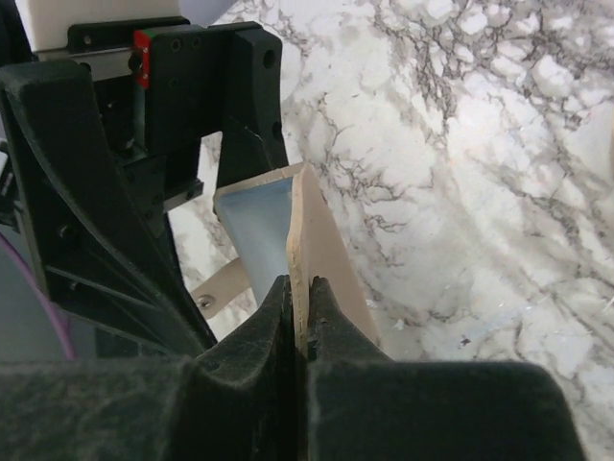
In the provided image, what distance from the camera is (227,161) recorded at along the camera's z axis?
208 mm

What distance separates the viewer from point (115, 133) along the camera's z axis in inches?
6.75

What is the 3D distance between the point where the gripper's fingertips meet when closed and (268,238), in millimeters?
47

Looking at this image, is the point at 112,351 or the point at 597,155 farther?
the point at 112,351

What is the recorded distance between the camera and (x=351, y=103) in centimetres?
39.1

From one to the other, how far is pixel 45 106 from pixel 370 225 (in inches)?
10.02

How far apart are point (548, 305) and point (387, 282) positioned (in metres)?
0.108

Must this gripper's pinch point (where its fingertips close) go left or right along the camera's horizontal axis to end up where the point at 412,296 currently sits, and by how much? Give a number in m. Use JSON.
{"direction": "right", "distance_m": 0.076}

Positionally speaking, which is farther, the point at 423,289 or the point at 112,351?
the point at 112,351

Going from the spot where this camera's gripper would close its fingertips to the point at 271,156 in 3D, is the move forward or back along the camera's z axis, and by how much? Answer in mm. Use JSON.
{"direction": "forward", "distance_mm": 46}

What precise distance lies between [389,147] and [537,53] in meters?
0.131

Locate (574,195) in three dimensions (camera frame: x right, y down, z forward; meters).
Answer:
(0.175, -0.023, 0.264)

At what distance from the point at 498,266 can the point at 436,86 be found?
16.5 cm

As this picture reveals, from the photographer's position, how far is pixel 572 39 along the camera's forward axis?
0.301 metres

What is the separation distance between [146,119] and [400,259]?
0.685 ft

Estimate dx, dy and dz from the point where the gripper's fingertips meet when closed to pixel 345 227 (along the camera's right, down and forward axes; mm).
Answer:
(32, -23, 198)

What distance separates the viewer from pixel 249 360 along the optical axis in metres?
0.076

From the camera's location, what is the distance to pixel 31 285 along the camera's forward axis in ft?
1.824

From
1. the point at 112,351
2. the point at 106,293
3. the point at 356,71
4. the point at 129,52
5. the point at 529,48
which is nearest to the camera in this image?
the point at 129,52

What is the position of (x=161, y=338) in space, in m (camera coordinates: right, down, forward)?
(-0.059, 0.044, 0.170)

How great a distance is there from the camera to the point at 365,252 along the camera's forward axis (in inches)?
13.00

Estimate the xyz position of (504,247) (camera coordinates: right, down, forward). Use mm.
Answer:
(134, 11, 277)

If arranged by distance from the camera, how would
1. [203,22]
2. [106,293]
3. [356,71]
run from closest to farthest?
[106,293] → [356,71] → [203,22]

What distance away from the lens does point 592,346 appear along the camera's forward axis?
9.16 inches

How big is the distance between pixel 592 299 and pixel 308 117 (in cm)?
28.6

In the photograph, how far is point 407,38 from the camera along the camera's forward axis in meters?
0.382

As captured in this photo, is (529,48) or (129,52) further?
(529,48)
